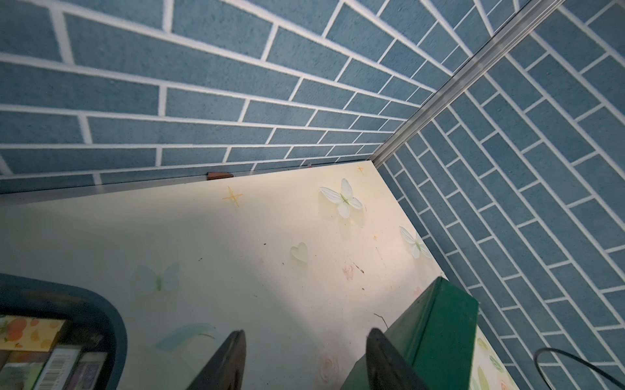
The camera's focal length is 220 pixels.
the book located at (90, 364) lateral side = left
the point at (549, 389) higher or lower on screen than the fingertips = lower
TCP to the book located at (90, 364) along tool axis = 4 cm
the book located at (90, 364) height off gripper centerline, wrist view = down by 10 cm
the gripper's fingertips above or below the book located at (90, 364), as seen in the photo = above
